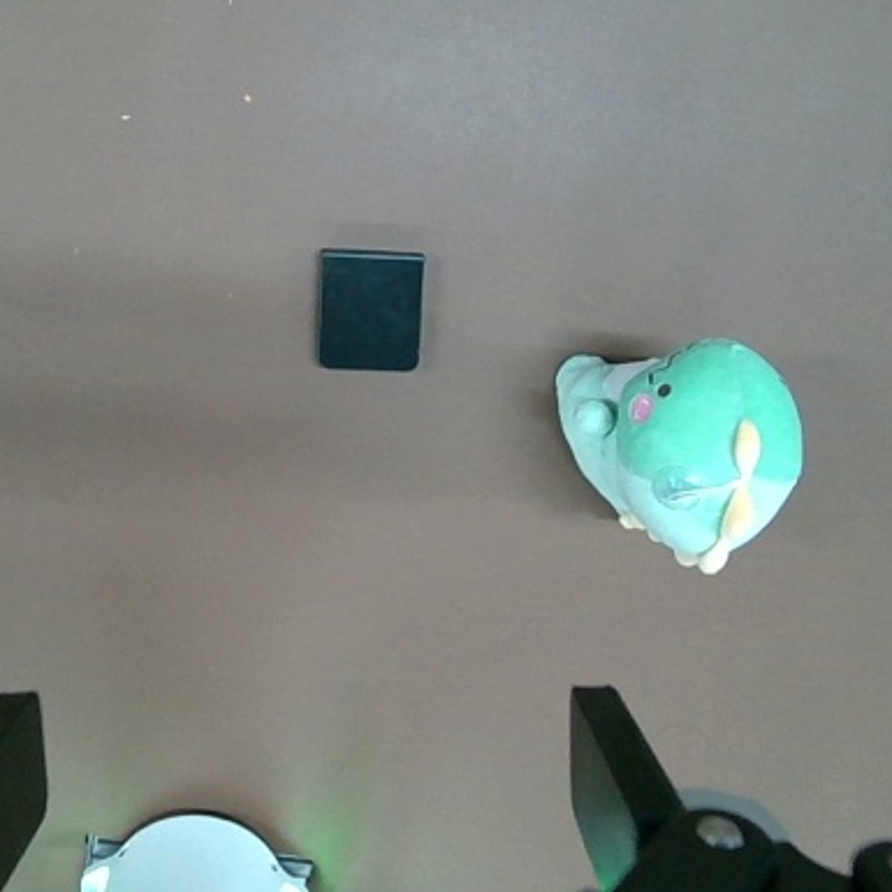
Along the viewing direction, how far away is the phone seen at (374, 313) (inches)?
around 24.8 inches
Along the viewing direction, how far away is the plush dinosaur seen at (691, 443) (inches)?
around 19.2 inches
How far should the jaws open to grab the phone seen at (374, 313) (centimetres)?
around 7.3 centimetres
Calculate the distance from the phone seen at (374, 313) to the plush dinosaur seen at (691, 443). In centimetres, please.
around 23.8 centimetres
